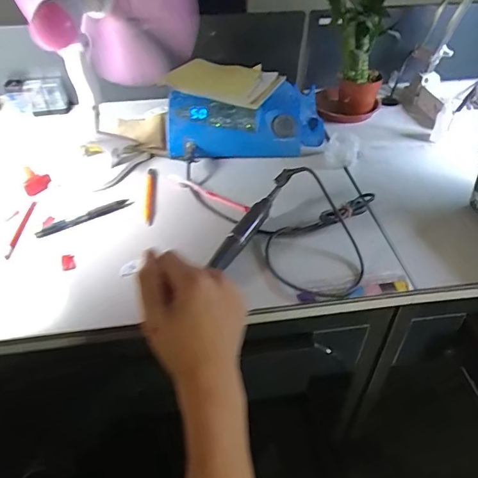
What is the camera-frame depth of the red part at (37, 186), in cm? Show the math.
Edge pixels: (25, 191), (49, 176)
Physical size across the view ≈ 4.4 cm
Size in pixels = √((49 - 25)² + (191 - 176)²) = 28 px
Focal length ≈ 410 px
Depth = focal length × physical size / size in pixels = 410 × 4.4 / 28 = 64.4 cm
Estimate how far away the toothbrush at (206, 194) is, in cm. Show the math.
Edge pixels: (168, 176), (247, 211)
Physical size across the view ≈ 12.6 cm
Size in pixels = √((247 - 168)² + (211 - 176)²) = 86 px
Depth = focal length × physical size / size in pixels = 410 × 12.6 / 86 = 60.1 cm
